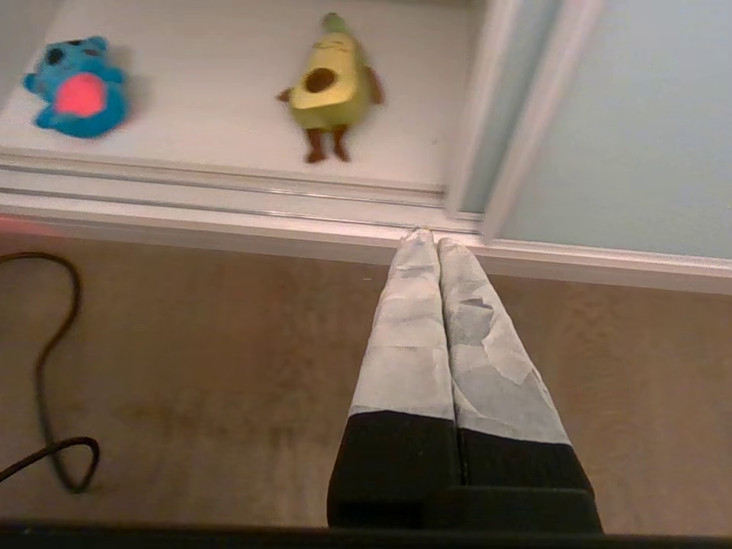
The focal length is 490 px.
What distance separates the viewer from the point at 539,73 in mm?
462

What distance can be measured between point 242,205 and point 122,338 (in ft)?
0.862

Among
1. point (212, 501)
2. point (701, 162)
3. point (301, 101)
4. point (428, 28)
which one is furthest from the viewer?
point (428, 28)

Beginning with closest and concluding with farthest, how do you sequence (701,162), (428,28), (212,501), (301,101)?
(701,162) → (212,501) → (301,101) → (428,28)

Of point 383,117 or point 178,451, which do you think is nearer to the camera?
point 178,451

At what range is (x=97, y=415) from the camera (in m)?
0.686

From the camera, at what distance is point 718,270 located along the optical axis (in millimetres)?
707

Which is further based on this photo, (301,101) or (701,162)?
(301,101)

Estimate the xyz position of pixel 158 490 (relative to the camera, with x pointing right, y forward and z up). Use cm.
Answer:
(-27.0, 64.5, -28.1)

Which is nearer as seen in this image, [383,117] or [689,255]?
[689,255]

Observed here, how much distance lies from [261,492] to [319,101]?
550 millimetres

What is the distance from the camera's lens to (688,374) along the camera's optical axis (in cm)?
71.6

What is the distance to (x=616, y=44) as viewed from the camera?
415mm

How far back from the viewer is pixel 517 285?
77.3 cm

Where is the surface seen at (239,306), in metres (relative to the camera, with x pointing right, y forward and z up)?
(-0.193, 0.756, -0.050)

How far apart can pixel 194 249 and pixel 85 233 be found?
173mm

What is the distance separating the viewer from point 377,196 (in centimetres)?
75.7

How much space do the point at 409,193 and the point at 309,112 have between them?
0.192 metres

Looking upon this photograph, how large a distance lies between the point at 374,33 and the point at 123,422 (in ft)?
2.507

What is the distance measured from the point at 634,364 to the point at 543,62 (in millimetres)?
493

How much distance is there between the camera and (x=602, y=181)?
573 millimetres

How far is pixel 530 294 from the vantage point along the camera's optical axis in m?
0.768

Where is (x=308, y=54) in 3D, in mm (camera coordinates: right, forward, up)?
(-102, 873, 389)
